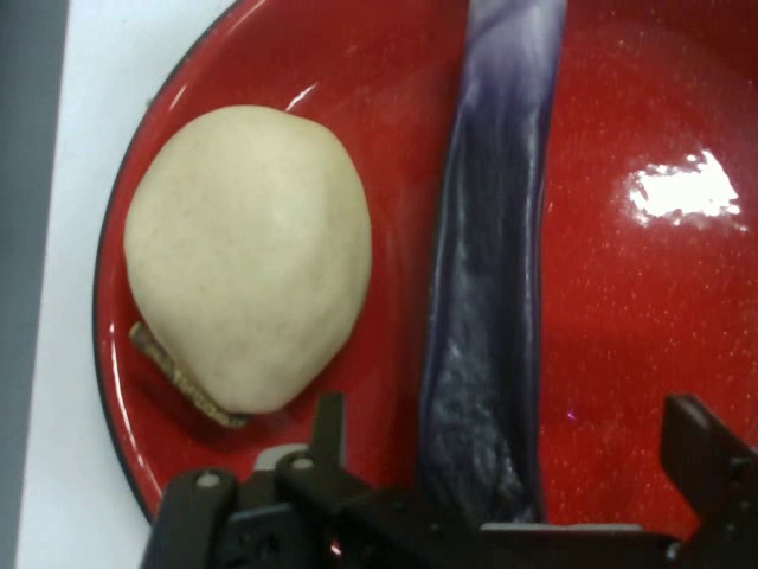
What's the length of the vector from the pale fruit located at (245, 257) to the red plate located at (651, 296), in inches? Just about 5.0 in.
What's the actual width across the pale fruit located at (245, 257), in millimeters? Maybe 82 mm.
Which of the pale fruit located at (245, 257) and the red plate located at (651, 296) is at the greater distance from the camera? The red plate is the more distant one.
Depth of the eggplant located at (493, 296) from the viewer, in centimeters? It's 22.0 cm away.
